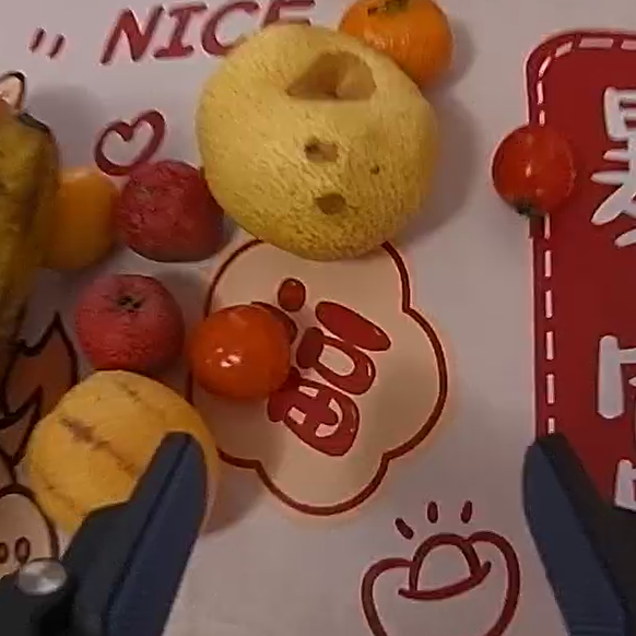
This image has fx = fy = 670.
After rotating the image a quarter turn to the left, would the cherry tomato at (533, 169) sit above or below the yellow citrus?
[a] above
[b] below

a

If I push the yellow citrus from its left side, will it move away from the centre or toward the centre of the photo?
[a] toward the centre
[b] away from the centre

a

Suppose something hits the cherry tomato at (533, 169) on the side next to the tangerine at (397, 33). Does the cherry tomato at (533, 169) move left or right in the image?
[a] left
[b] right

b

